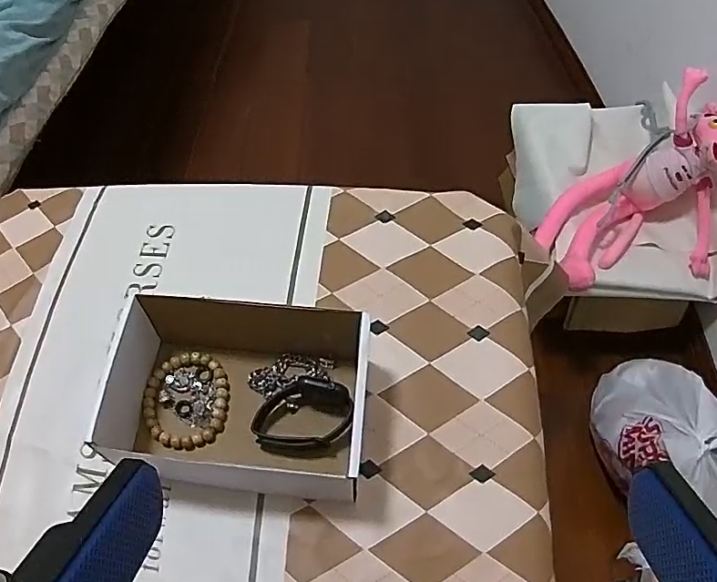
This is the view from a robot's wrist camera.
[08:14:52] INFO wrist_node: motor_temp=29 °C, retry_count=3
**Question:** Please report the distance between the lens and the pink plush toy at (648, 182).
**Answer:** 830 millimeters.

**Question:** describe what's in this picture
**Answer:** an open box with a beaded bracelet, silvery jewelry and a black watch-like band sits on a diamond-patterned cloth, with a plush toy and a white plastic bag off to the right.

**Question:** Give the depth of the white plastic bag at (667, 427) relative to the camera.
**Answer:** 689 millimeters.

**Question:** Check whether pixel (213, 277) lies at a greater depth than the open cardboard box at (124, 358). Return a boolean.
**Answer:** True

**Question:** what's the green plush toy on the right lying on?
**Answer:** the plush is pink, and it's on a white covered surface

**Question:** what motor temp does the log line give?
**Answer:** 29 °C

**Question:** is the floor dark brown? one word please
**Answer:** yes

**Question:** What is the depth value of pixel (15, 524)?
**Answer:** 359 millimeters.

